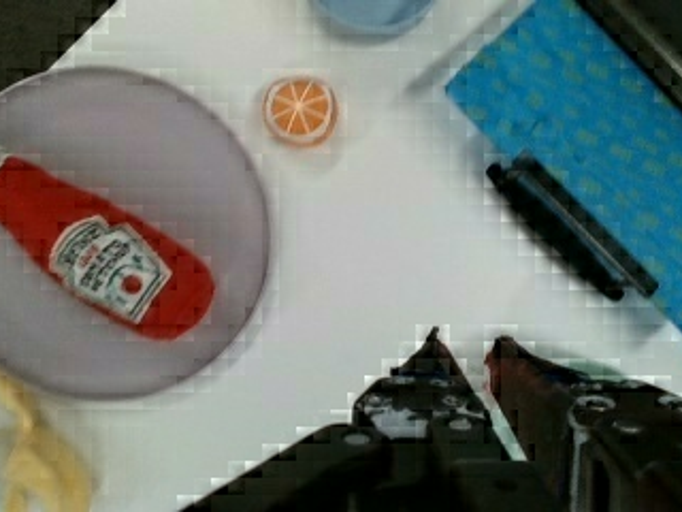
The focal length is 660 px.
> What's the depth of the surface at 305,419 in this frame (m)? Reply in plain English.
0.539 m or so.
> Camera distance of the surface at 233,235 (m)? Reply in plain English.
Estimated at 0.525 m.
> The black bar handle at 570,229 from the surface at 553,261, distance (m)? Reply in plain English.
I get 0.030 m.
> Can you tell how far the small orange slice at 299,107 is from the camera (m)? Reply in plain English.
About 0.520 m from the camera.
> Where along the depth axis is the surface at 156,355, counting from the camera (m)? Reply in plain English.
Somewhere near 0.531 m.
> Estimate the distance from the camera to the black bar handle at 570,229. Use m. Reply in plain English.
It's about 0.514 m away.
